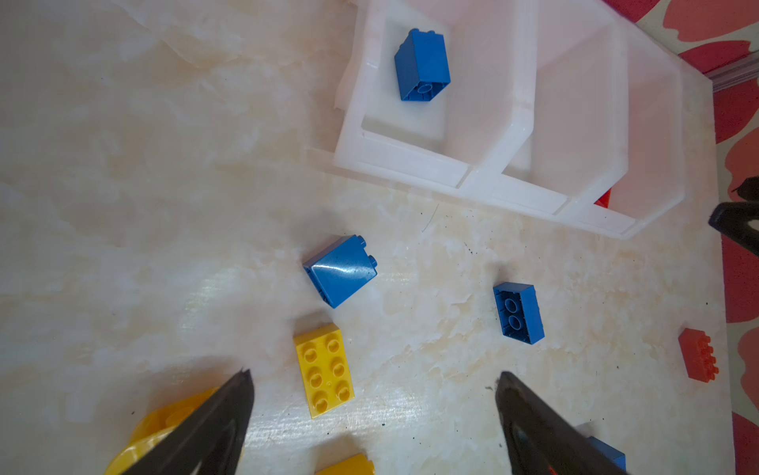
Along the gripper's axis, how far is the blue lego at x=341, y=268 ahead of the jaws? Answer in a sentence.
Moving straight along its axis, the tool tip reaches the level of the blue lego at x=341, y=268 after 90mm.
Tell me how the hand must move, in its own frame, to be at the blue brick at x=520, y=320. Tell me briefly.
Shift 141mm right, 96mm down and 127mm forward.
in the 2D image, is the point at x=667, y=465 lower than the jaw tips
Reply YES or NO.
YES.
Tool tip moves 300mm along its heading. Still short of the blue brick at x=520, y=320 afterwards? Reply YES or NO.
NO
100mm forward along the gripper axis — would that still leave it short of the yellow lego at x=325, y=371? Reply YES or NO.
NO
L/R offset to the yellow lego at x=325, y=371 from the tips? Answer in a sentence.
The sideways correction needed to align the end effector with the yellow lego at x=325, y=371 is 32mm left.
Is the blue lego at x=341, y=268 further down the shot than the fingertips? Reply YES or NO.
NO.
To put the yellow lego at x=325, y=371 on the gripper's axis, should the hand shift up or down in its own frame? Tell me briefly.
Go down.
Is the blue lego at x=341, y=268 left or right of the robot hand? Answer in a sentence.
To line up with the blue lego at x=341, y=268, the gripper must shift left.
